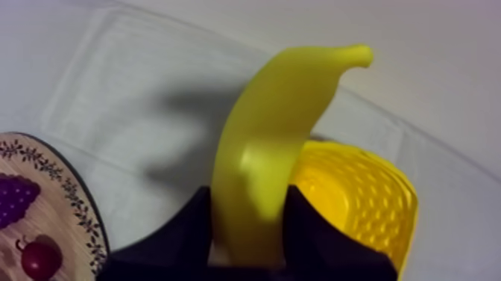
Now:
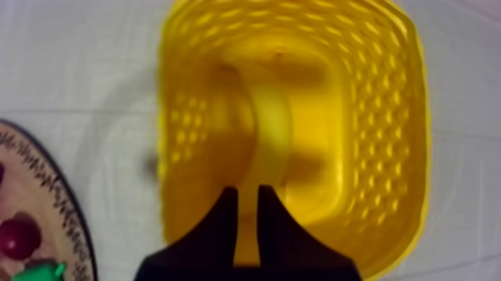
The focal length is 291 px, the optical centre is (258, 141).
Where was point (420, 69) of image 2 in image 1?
[410, 231]
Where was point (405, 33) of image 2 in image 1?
[409, 201]
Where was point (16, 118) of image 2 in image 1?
[66, 154]
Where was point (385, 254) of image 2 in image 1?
out of view
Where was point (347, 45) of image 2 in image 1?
[364, 191]
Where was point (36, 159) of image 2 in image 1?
[82, 202]
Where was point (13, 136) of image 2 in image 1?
[61, 171]
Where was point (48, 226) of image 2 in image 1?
[76, 258]
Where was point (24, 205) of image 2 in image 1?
[54, 232]
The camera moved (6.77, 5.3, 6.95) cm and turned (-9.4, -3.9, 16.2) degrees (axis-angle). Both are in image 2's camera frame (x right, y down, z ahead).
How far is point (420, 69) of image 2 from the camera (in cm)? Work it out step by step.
In image 1: (410, 231)
Lens distortion: too large to triangulate
Depth by eye ≈ 18.4 cm
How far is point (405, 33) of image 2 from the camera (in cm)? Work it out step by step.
In image 1: (409, 201)
Lens distortion: too large to triangulate
Depth by eye ≈ 18.7 cm
